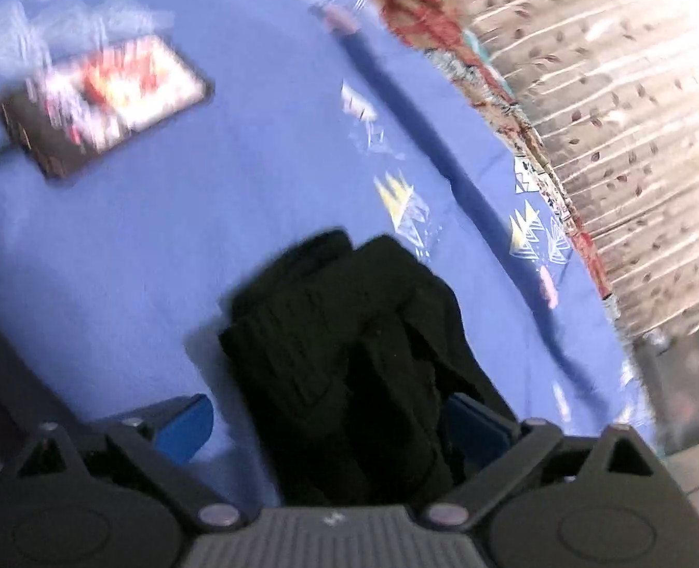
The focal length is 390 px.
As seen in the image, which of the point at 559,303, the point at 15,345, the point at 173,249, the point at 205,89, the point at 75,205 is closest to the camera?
the point at 15,345

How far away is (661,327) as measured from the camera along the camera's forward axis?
47.52 inches

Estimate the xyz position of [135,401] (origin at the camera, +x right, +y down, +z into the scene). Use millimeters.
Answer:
(-85, 46, 132)

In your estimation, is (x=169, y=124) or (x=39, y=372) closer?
(x=39, y=372)

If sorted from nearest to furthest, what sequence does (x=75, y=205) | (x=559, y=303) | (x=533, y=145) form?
(x=75, y=205)
(x=559, y=303)
(x=533, y=145)

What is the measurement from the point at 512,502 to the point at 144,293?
0.528 ft

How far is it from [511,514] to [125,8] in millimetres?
385

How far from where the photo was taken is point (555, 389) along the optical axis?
585 mm

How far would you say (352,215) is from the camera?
316mm

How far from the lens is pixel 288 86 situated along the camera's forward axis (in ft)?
1.140

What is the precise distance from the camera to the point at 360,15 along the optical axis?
0.559 metres

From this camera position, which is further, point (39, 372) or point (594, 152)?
point (594, 152)

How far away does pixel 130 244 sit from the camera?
0.530 feet

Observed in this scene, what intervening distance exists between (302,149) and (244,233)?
12.6 centimetres

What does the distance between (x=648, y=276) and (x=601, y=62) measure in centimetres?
82.2

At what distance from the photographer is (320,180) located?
0.306 meters

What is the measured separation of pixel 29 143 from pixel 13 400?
121 millimetres

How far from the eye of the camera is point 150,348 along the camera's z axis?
14.8 centimetres

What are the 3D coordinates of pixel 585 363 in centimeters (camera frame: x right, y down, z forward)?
(47.5, 15.2, 66.1)

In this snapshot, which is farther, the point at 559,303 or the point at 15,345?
the point at 559,303

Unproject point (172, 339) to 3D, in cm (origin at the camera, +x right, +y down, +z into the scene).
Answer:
(-7.8, 2.4, 15.7)

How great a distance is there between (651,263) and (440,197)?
1.235 meters

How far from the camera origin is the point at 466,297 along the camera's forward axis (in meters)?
0.431
